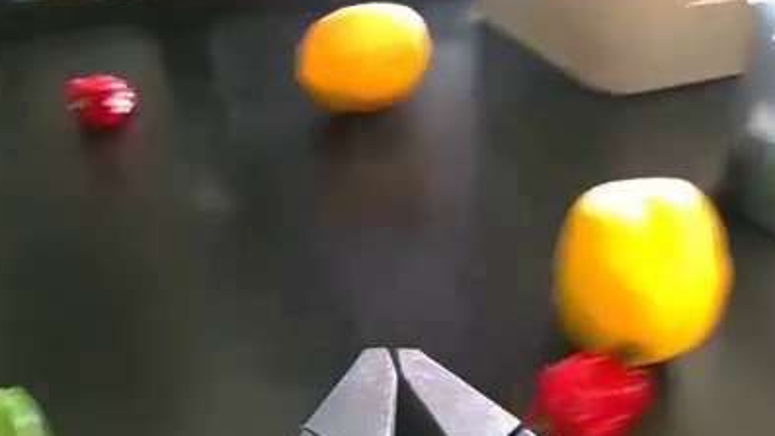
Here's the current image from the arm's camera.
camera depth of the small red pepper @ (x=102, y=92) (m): 0.355
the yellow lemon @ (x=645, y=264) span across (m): 0.055
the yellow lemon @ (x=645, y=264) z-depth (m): 0.190
